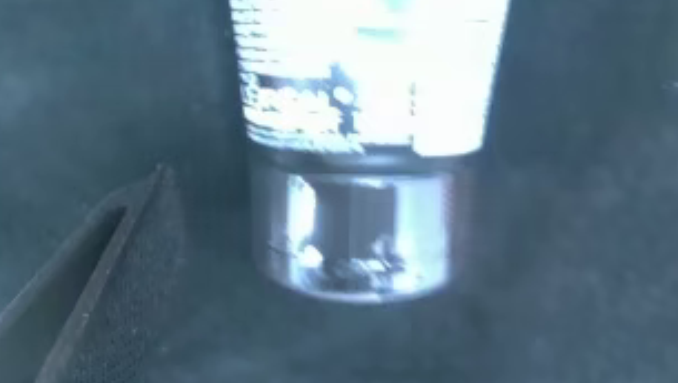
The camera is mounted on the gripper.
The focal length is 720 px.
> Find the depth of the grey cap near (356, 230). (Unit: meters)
That's 0.142 meters.
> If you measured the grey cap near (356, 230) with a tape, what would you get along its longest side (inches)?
I'd guess 1.7 inches.
